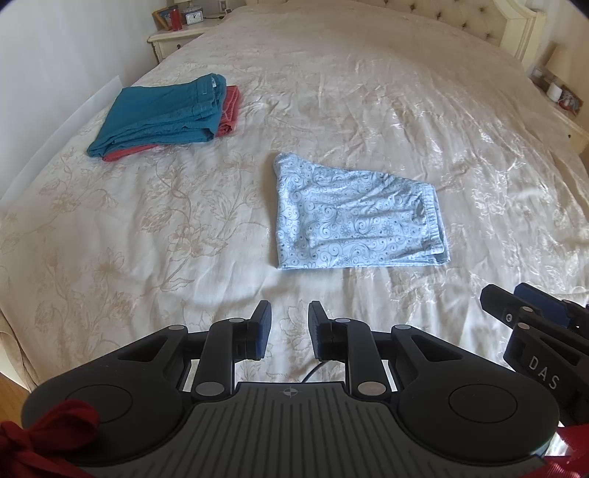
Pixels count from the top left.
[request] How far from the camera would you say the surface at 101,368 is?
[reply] 60 mm.
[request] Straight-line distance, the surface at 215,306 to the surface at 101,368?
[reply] 295 mm.
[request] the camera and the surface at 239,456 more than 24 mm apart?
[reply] Yes.
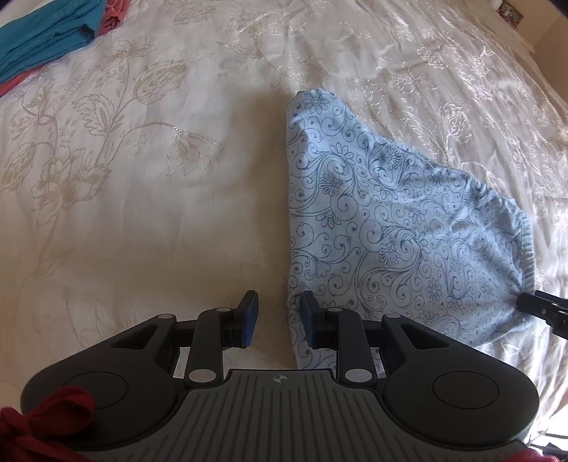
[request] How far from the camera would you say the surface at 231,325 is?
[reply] 98 mm.
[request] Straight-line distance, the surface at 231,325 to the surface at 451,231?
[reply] 180 mm.
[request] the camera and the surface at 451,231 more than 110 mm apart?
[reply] Yes.
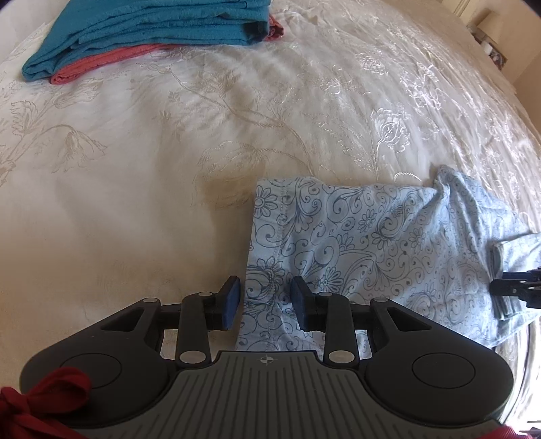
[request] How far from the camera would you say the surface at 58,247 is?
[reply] 123 mm.
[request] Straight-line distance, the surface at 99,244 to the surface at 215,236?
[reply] 77 mm.
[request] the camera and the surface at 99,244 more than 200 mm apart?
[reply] No.
